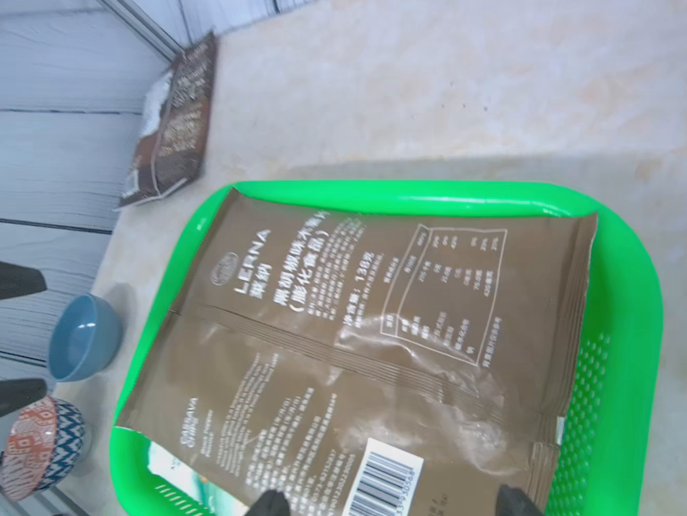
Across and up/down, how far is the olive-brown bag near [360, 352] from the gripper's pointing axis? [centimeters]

Move the gripper 2.1 cm to the left and 3.2 cm down.

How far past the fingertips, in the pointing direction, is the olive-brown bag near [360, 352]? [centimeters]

Roughly 10.7 cm ahead of the tips.

